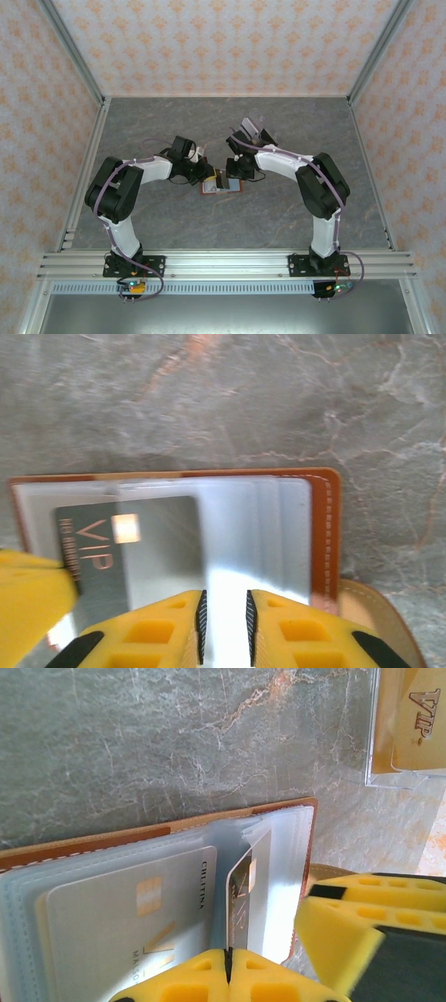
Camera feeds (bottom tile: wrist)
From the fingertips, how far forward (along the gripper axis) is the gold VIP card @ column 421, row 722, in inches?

Roughly 5.3 inches.

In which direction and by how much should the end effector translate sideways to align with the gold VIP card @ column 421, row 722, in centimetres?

Around 11.9 centimetres to the right.

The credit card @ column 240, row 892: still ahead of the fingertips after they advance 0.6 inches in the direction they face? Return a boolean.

True

